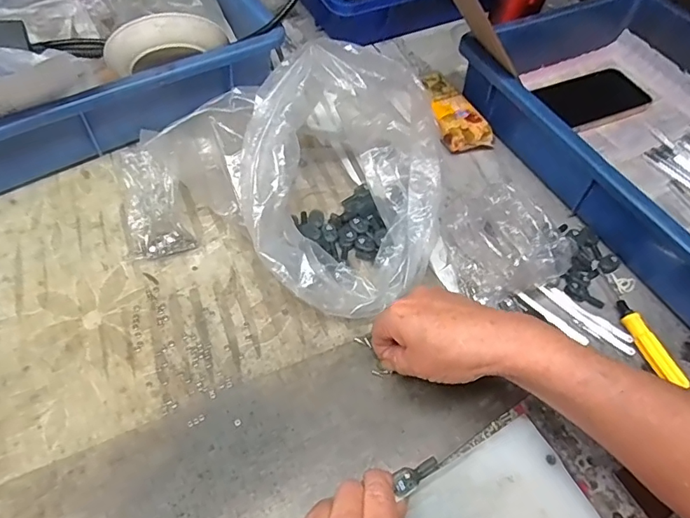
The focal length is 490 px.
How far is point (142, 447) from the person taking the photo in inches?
13.59

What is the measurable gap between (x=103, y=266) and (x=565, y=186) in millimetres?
440

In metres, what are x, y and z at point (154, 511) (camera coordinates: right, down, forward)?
(-0.126, 0.166, 0.323)

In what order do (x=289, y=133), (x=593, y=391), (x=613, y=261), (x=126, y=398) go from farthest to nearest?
1. (x=613, y=261)
2. (x=289, y=133)
3. (x=126, y=398)
4. (x=593, y=391)

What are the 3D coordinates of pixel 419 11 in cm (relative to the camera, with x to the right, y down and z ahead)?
(8.9, -29.6, 58.6)

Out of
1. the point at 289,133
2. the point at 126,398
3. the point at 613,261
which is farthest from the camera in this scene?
the point at 613,261

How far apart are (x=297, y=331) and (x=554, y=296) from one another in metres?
0.229

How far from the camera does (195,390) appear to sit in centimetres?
37.0

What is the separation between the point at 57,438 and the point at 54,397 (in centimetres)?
3.1

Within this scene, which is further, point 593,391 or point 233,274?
point 233,274

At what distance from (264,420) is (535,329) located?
200 mm

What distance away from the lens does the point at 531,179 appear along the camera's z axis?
0.516m

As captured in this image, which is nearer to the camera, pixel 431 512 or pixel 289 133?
pixel 431 512

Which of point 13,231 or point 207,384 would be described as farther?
point 13,231

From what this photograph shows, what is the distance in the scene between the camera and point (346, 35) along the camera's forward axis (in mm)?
610

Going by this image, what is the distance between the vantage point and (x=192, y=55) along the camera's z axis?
1.534 feet

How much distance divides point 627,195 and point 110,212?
1.495 feet

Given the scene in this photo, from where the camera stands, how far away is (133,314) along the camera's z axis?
15.79 inches

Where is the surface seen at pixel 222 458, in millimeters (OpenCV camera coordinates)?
(-86, 140, 344)

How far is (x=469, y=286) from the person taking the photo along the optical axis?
1.374ft

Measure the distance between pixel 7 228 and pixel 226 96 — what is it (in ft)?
0.747

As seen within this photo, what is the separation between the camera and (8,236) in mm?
429

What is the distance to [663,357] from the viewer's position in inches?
15.48
